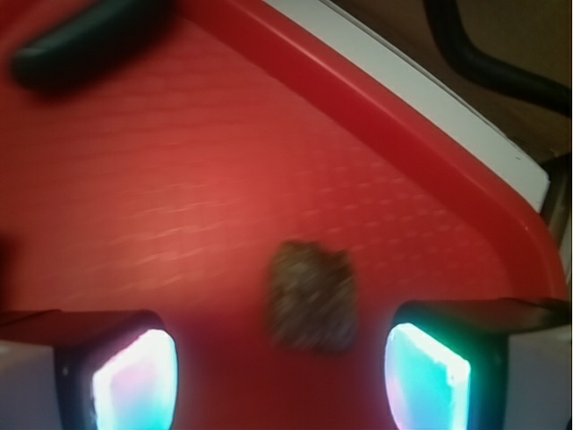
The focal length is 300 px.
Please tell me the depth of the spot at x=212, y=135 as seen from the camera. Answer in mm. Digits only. 116
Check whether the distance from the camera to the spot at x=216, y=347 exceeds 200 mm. No.
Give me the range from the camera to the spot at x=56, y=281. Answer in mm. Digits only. 97
